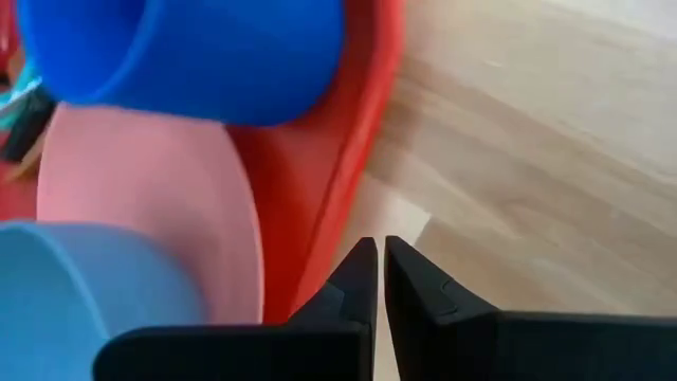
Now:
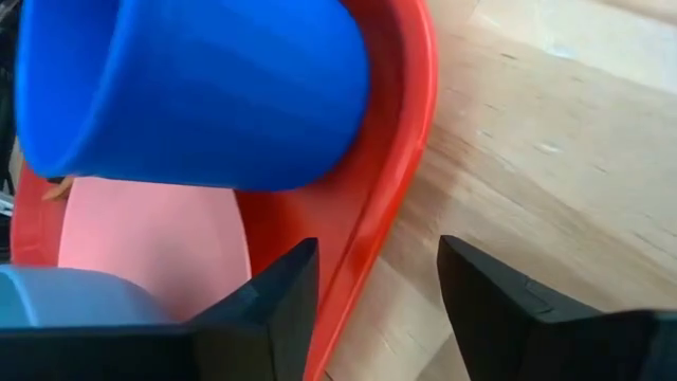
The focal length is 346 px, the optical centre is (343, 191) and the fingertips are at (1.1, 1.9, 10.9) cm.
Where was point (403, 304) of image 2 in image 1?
[390, 208]
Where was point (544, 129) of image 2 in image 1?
[488, 47]
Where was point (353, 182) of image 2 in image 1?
[334, 117]
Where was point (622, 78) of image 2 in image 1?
out of view
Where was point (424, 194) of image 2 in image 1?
[397, 114]
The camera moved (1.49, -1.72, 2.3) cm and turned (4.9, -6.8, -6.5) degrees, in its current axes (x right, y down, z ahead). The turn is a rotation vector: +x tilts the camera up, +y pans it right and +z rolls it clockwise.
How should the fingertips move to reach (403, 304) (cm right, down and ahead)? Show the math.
In image 1: (390, 208)
Lens distortion: small
Corrected for the turn = (390, 208) rotated by (-4.9, 6.8, 6.5) degrees = (429, 246)
Disparity in y = 246 - 304 = -58 px
Pixels from centre = 246 - 191 = 55 px
Depth = (focal length · move down - pixels from centre · move ahead) / disparity = (346 · (-1.72) - 55 · 2.3) / (-58) = (-595.12 - 126.5) / (-58) = -721.62 / (-58) = 12.4 cm
Right of the camera = (x - centre x) · depth / focal length = (403 - 343) · 12.4 / 346 = 2.2 cm
Down from the camera = (y - centre y) · depth / focal length = (304 - 191) · 12.4 / 346 = 4.0 cm
Offset = (right, down, depth) - fingertips = (2.2, 4.0, 12.4) - (1.1, 1.9, 10.9) = (1.1, 2.1, 1.5) cm
Between the fingers? no
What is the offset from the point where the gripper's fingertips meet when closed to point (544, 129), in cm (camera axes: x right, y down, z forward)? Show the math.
In image 1: (488, 47)
Lens distortion: small
Corrected for the turn = (488, 47) rotated by (-4.9, 6.8, 6.5) degrees = (548, 93)
Disparity in y = 93 - 129 = -36 px
Pixels from centre = 93 - 191 = -98 px
Depth = (focal length · move down - pixels from centre · move ahead) / disparity = (346 · (-1.72) - (-98) · 2.3) / (-36) = (-595.12 - (-225.4)) / (-36) = -369.72 / (-36) = 10.3 cm
Right of the camera = (x - centre x) · depth / focal length = (544 - 343) · 10.3 / 346 = 6.0 cm
Down from the camera = (y - centre y) · depth / focal length = (129 - 191) · 10.3 / 346 = -1.8 cm
Offset = (right, down, depth) - fingertips = (6.0, -1.8, 10.3) - (1.1, 1.9, 10.9) = (4.9, -3.7, -0.6) cm
Between the fingers? no
